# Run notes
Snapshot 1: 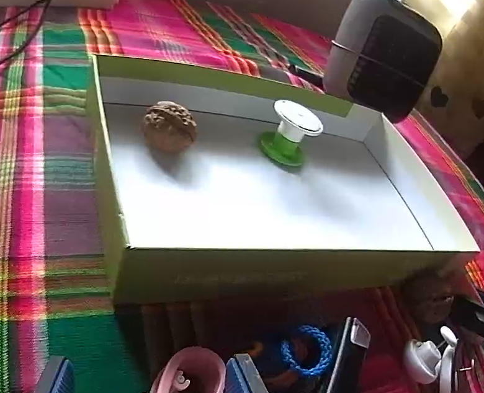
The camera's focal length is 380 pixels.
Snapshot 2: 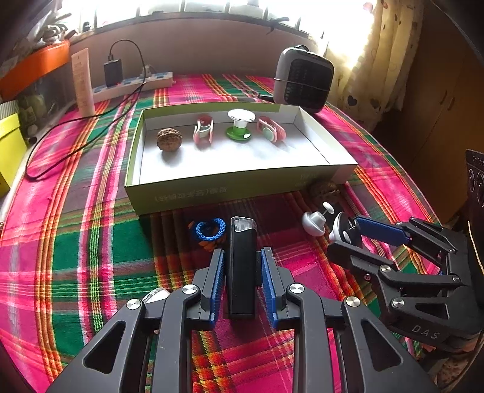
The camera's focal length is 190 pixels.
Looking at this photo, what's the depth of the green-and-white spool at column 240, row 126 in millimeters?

220

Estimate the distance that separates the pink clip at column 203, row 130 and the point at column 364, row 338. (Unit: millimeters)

244

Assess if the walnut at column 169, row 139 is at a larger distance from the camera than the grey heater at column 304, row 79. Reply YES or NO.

NO

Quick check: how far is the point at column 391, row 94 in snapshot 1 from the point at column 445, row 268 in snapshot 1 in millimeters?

217

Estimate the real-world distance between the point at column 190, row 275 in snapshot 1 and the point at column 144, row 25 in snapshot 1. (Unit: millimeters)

320

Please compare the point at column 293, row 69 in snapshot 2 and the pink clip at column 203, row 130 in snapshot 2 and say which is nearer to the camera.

pink clip at column 203, row 130 in snapshot 2

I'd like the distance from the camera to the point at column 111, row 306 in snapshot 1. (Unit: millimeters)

136

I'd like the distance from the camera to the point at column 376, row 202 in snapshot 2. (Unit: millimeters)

211

